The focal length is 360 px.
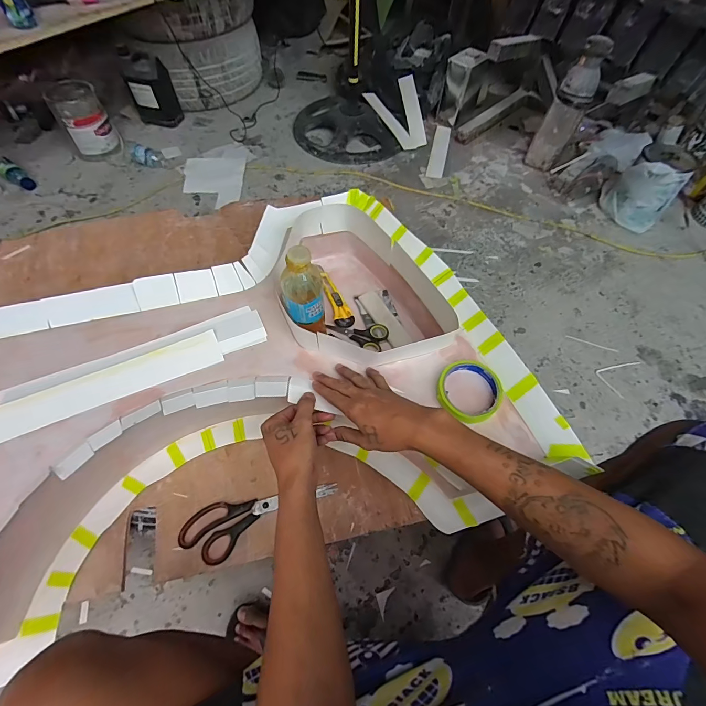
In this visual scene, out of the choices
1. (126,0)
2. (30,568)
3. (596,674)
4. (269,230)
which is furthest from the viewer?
(126,0)

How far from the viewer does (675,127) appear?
1406 millimetres

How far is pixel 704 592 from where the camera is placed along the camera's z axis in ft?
0.841

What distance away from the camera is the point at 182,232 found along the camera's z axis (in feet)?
2.865

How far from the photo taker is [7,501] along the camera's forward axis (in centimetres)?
44.0

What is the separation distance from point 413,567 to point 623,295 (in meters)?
1.014

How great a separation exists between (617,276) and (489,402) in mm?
952

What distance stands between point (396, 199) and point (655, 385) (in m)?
0.985

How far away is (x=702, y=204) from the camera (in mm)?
1314

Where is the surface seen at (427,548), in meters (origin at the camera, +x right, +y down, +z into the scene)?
(0.155, 0.407, 0.750)

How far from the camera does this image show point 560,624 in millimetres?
347

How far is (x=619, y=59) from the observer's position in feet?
4.413

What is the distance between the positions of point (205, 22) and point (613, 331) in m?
1.847

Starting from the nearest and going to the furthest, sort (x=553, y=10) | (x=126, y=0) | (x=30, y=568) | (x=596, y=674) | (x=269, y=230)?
(x=596, y=674), (x=30, y=568), (x=269, y=230), (x=126, y=0), (x=553, y=10)

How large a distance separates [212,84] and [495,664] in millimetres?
1973

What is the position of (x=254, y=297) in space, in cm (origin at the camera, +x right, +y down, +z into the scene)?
(-16.7, -9.4, 61.2)

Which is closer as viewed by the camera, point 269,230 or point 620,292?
point 269,230

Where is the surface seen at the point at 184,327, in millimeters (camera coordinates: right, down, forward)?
(-267, -40, 570)

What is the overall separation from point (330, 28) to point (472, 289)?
72.70 inches

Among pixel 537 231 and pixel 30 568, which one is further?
pixel 537 231

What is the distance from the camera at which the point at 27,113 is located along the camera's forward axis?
1.511m

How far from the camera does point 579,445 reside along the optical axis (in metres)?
0.463

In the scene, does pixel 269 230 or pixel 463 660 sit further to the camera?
pixel 269 230
